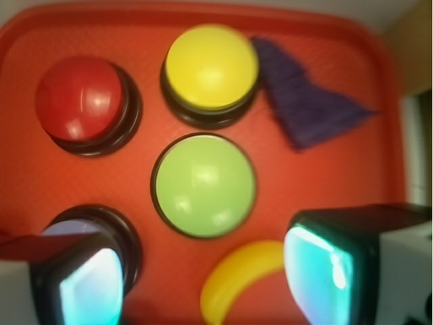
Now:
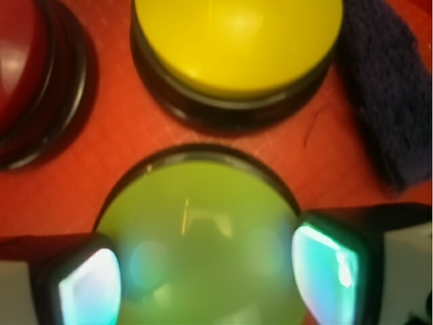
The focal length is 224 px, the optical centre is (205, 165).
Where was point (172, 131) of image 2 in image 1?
[184, 129]
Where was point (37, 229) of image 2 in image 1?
[113, 186]
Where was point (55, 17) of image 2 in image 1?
[122, 75]
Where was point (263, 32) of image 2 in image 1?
[222, 82]
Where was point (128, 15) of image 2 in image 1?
[156, 71]
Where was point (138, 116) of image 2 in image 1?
[166, 123]
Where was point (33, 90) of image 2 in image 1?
[120, 111]
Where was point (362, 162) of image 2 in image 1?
[284, 137]
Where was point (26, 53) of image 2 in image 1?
[117, 94]
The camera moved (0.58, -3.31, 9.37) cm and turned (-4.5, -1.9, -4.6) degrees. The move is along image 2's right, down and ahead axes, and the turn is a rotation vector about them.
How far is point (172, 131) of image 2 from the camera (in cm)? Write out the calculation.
Match in image 1: (184, 129)
Lens distortion: small
Corrected for the turn = (184, 129) rotated by (4.5, 1.9, 4.6) degrees = (195, 110)
Disparity in x = 195 - 172 = 23 px
Pixels from centre = 195 - 205 = -10 px
Depth = (focal length × move right - pixels from centre × move ahead) / disparity = (224 × 0.58 - (-10) × 9.37) / 23 = (129.92 - (-93.7)) / 23 = 223.62 / 23 = 9.7 cm
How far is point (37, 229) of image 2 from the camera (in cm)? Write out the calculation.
Match in image 1: (113, 186)
Lens distortion: too large to triangulate
Depth by eye ≈ 9.9 cm
